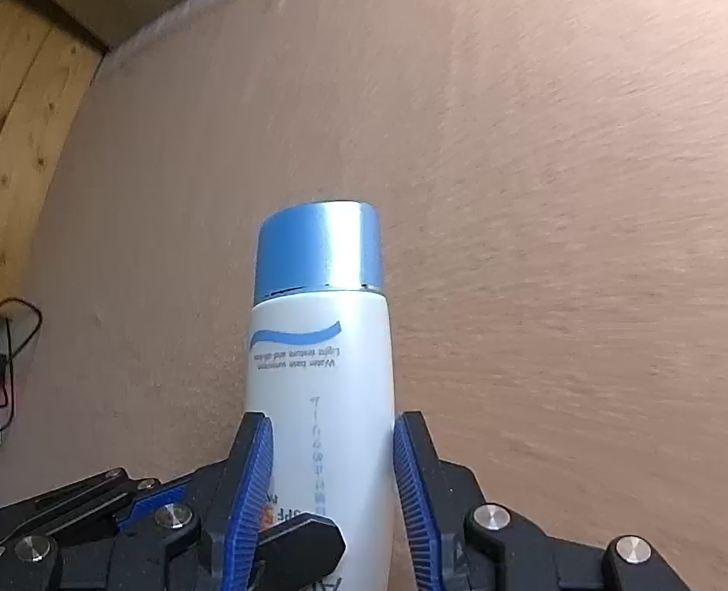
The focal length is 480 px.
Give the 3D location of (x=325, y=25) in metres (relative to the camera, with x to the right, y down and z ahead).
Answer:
(-0.022, -0.170, 0.264)

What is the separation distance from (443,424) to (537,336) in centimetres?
4.6

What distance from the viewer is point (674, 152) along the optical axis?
14.2 cm

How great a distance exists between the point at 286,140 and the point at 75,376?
25.0cm

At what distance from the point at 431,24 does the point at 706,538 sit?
0.254 meters

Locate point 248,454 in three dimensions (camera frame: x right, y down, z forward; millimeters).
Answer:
(-24, 34, 96)

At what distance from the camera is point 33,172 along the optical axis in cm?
46.5

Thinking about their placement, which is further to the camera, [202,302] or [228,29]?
[228,29]

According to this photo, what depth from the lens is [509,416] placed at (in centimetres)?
15.5

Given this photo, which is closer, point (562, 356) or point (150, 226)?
point (562, 356)

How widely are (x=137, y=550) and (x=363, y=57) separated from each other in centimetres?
24.7

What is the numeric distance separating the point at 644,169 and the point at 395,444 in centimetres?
13.0

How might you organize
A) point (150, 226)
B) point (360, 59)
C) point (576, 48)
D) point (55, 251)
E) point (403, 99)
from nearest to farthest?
point (576, 48), point (403, 99), point (360, 59), point (150, 226), point (55, 251)

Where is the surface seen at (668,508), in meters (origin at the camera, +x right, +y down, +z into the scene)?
(0.098, 0.066, 0.117)

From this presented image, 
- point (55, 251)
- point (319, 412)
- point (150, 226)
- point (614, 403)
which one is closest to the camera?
point (319, 412)

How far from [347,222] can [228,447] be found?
0.464 ft

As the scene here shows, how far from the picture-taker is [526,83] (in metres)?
0.181

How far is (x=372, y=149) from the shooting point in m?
0.217

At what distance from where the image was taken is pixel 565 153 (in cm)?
16.6

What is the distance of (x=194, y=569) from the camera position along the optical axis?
0.064 metres

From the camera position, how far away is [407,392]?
0.178 m

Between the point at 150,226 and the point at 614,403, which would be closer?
the point at 614,403

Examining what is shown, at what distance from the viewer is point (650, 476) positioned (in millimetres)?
124
